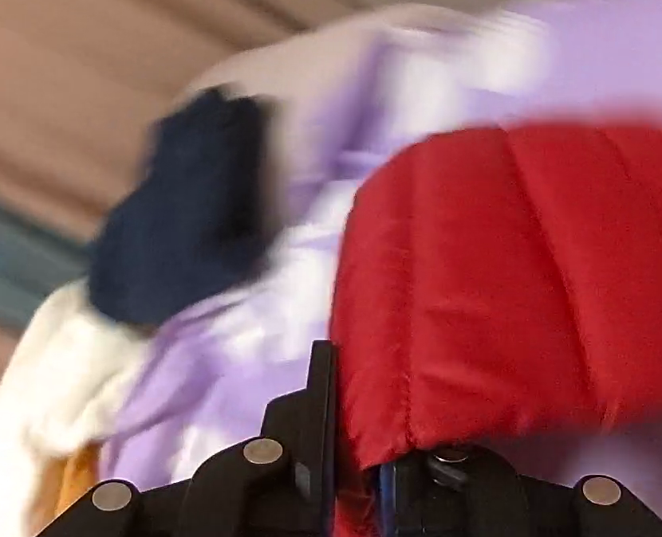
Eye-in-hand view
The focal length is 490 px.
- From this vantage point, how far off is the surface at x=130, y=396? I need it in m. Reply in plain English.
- Judging by eye, the surface at x=130, y=396 is 0.57 m from the camera.
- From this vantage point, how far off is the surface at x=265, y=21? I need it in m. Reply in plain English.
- The camera is separated from the surface at x=265, y=21 by 1.39 m.
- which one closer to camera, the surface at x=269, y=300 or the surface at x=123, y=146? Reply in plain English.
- Comparing the surface at x=269, y=300 and the surface at x=123, y=146, the smaller distance from the camera belongs to the surface at x=269, y=300.
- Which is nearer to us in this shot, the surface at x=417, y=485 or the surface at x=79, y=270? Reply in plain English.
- Weighing the surface at x=417, y=485 against the surface at x=79, y=270 for camera distance, the nearer is the surface at x=417, y=485.
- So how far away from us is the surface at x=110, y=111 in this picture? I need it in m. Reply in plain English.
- Judging by eye, the surface at x=110, y=111 is 1.29 m from the camera.
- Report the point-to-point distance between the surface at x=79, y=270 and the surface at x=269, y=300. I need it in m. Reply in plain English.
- A straight line from the surface at x=79, y=270 to the surface at x=269, y=300 would be 1.06 m long.
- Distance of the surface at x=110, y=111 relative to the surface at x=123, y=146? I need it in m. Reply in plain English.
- The straight-line distance between the surface at x=123, y=146 and the surface at x=110, y=111 is 0.11 m.
